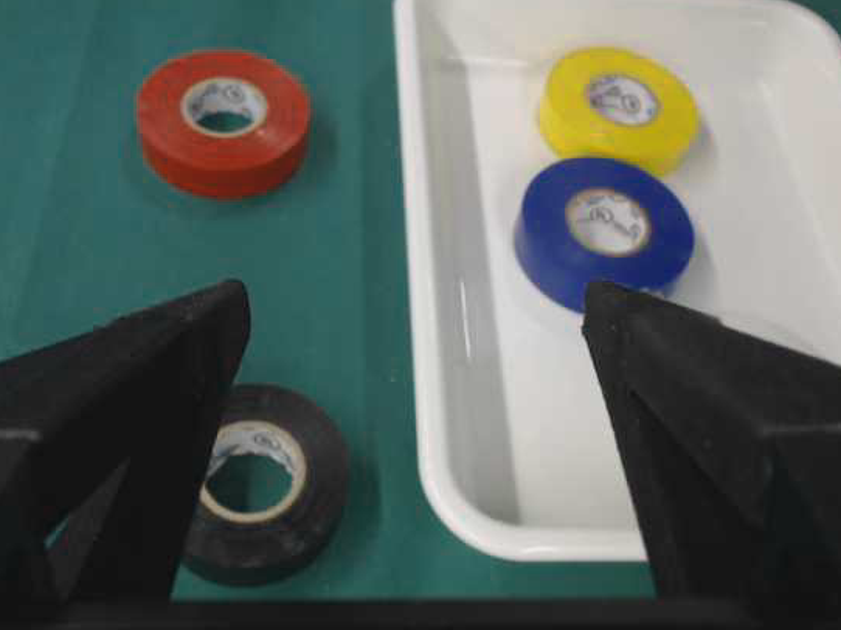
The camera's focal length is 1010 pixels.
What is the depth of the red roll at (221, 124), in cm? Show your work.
Physical size ≈ 6.9 cm
Edge pixels: (138, 124), (308, 124)
Size in the image = 308 - 138 = 170 px
Depth = focal length * physical size / size in the image = 1010 * 6.9 / 170 = 41.0 cm
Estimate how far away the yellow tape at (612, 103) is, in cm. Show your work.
Physical size ≈ 7.1 cm
Edge pixels: (545, 93), (697, 124)
Size in the image = sqrt((697 - 545)^2 + (124 - 93)^2) = 155 px
Depth = focal length * physical size / size in the image = 1010 * 7.1 / 155 = 46.3 cm
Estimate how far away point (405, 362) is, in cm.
38.2
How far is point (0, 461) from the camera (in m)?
0.085
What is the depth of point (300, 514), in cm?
32.2
